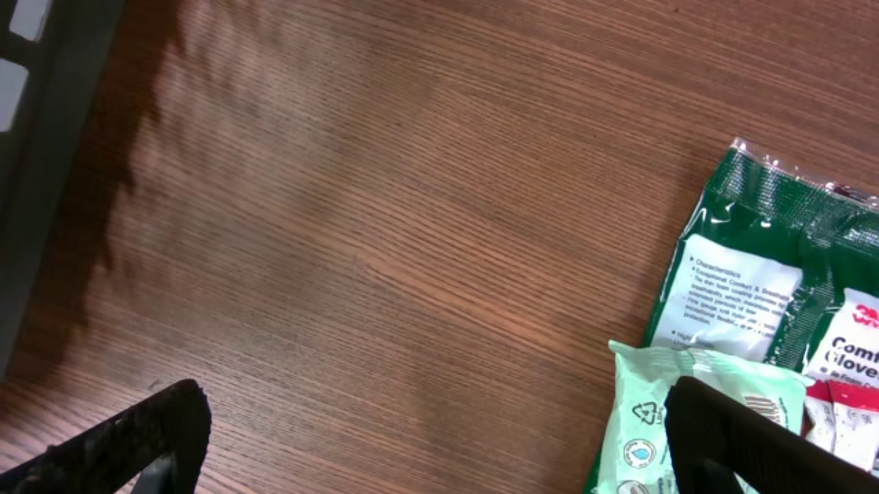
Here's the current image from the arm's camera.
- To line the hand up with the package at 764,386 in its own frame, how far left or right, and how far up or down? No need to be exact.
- Right: 14 centimetres, down: 6 centimetres.
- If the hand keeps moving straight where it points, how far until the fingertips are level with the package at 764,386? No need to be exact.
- 7 centimetres.
